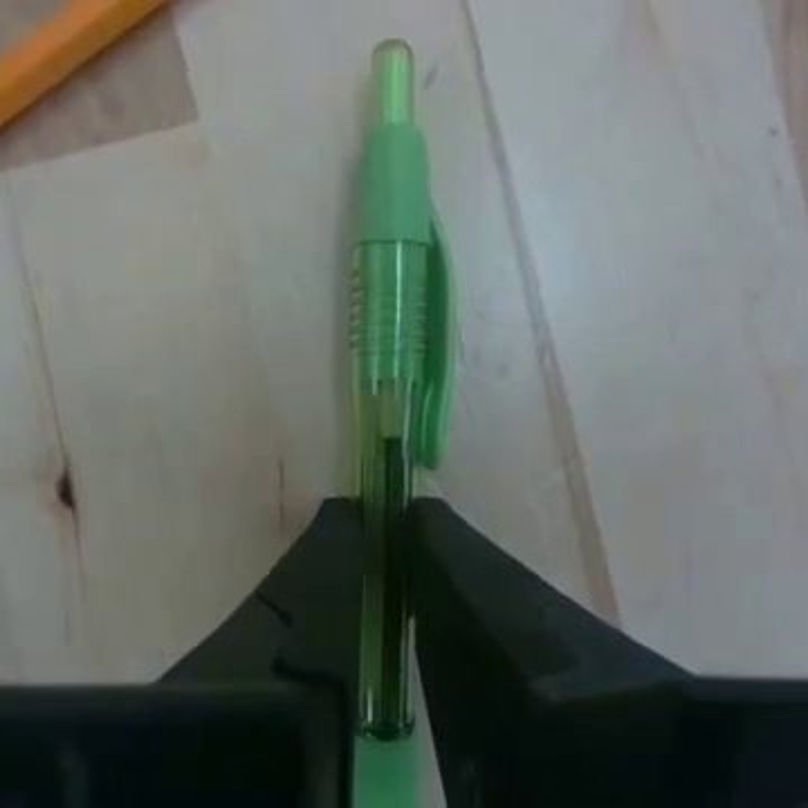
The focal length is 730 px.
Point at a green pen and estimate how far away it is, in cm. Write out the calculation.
Location: (402, 317)
Edges: (401, 43), (401, 737)
Span in pixels = 737 - 43 = 694 px
Real span ~ 8.4 cm
Depth = focal length * real span / span in pixels = 730 * 8.4 / 694 = 8.8 cm
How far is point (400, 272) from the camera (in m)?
0.085
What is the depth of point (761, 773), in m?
0.037
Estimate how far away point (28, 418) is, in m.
0.088
